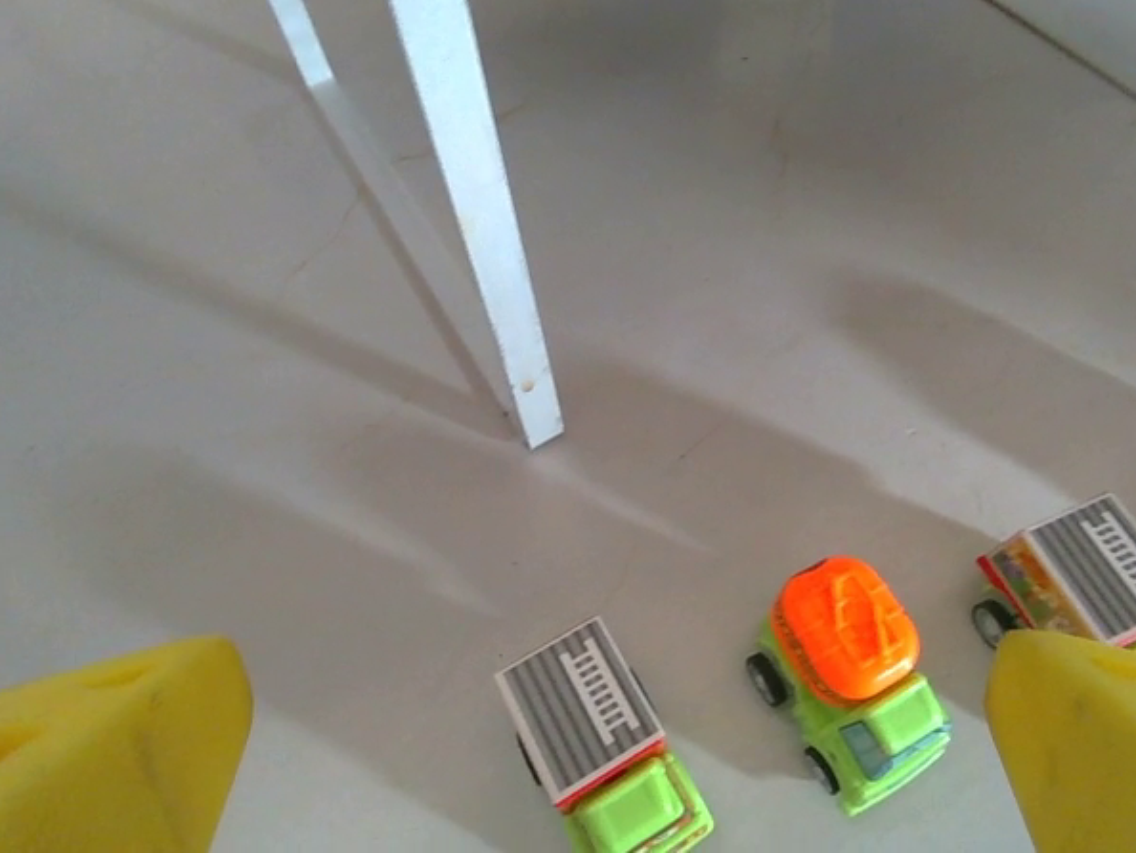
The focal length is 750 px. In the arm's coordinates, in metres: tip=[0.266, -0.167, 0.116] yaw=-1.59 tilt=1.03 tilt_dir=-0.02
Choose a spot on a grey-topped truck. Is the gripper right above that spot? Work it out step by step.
Grey-topped truck: pixel (603, 741)
Where the gripper would land: (620, 753)
Offset right in the image ≈ -0.003 m
Offset up in the image ≈ 0.003 m
Image right, in the arm's axes = (cos(yaw), sin(yaw)) = (cos(-1.59), sin(-1.59)) = (-0.019, -1.000)
Image up, in the arm's axes = (-sin(yaw), cos(yaw)) = (1.000, -0.019)
Move = offset right × image right + offset up × image up = -0.003 × (-0.019, -1.000) + 0.003 × (1.000, -0.019) = (0.003, 0.003) m
Target = tip + move = (0.266, -0.167) + (0.003, 0.003) = (0.269, -0.164) m
Distance to move = √(0.003² + 0.003²) = 0.004 m
Lined up (within 0.02 m)? 0.004 < 0.02, so yes
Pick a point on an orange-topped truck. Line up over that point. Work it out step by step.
Orange-topped truck: pixel (852, 670)
Where the gripper would land: (620, 753)
Offset right in the image ≈ 0.049 m
Offset up in the image ≈ 0.015 m
Image right, in the arm's axes = (cos(yaw), sin(yaw)) = (cos(-1.59), sin(-1.59)) = (-0.019, -1.000)
Image up, in the arm's axes = (-sin(yaw), cos(yaw)) = (1.000, -0.019)
Move = offset right × image right + offset up × image up = 0.049 × (-0.019, -1.000) + 0.015 × (1.000, -0.019) = (0.014, -0.049) m
Target = tip + move = (0.266, -0.167) + (0.014, -0.049) = (0.280, -0.216) m
Distance to move = √(0.014² + (-0.049)²) = 0.051 m
Lined up to begin with (within 0.02 m)? 0.051 ≥ 0.02, so no
